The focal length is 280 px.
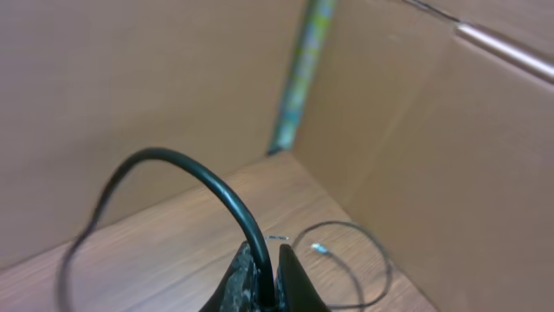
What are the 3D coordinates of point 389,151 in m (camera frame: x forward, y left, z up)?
(0.512, -0.209, 0.006)

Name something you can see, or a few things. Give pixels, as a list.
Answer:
- arched cable (156, 153)

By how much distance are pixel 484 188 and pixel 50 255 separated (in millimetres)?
722

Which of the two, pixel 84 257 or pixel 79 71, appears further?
pixel 84 257

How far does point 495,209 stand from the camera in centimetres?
40.0

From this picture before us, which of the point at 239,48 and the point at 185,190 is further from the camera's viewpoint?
the point at 185,190

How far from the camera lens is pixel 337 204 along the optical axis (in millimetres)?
670

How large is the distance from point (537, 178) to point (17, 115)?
64.0 centimetres

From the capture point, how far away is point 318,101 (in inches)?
24.21

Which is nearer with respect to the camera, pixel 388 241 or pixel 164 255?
pixel 164 255

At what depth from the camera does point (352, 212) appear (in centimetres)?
65.9

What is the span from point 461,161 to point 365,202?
23.3cm

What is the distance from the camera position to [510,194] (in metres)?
0.378

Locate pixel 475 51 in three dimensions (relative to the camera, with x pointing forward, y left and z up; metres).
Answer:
(0.350, -0.253, 0.130)

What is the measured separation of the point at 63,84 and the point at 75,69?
0.079ft

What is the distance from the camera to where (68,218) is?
480mm

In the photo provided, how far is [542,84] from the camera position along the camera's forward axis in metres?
0.313

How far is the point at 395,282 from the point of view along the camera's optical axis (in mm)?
561
